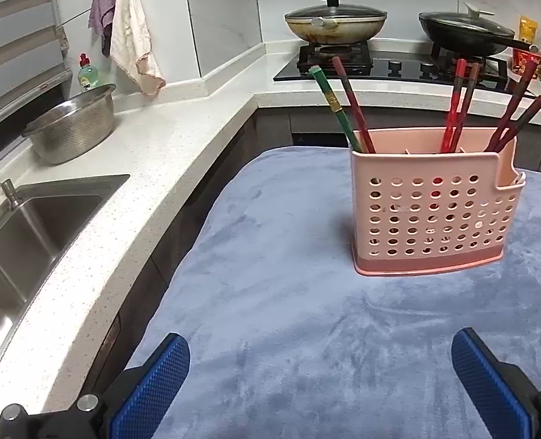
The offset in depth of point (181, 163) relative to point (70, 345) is 25.1 cm.
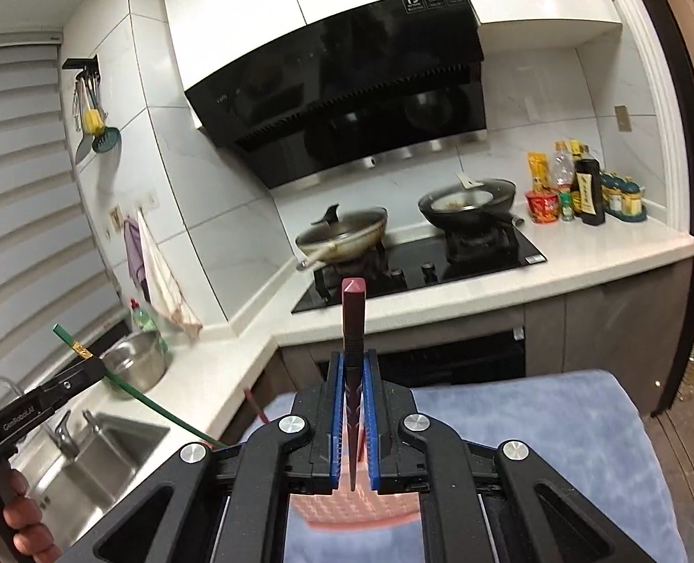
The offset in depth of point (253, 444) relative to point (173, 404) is -60.7 cm.
